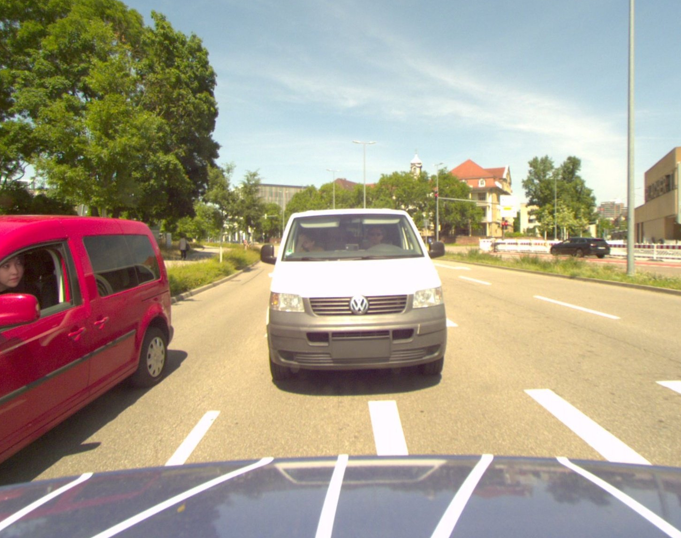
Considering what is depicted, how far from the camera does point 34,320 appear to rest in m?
3.33

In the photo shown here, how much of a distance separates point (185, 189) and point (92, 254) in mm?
26705

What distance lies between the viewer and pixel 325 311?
4.03 metres

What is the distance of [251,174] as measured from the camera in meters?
32.1

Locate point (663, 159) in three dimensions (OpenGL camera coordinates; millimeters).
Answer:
(25445, 8643, -33104)

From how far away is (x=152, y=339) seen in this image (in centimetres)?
487

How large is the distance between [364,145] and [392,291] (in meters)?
44.9

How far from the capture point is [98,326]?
366 centimetres

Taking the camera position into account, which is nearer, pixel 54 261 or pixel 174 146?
pixel 54 261

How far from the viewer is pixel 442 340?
4114 mm

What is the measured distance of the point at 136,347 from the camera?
428 centimetres

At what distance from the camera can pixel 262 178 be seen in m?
32.1

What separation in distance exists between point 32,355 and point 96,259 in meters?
1.19

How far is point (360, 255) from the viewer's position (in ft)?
22.9

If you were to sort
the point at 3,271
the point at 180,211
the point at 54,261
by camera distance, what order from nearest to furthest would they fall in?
the point at 3,271
the point at 54,261
the point at 180,211

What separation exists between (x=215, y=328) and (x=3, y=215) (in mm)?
34777

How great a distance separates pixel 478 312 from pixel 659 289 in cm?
525

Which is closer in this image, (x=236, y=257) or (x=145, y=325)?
(x=145, y=325)

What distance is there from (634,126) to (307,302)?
13.7m

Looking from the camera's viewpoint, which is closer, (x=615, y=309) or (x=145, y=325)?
(x=145, y=325)

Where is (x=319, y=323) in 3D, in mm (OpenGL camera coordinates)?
(-208, -494, -3995)

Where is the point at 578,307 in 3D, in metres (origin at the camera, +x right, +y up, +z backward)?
(5.24, -0.84, -9.47)

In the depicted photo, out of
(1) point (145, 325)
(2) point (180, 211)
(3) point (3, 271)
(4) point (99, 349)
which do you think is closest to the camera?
(3) point (3, 271)
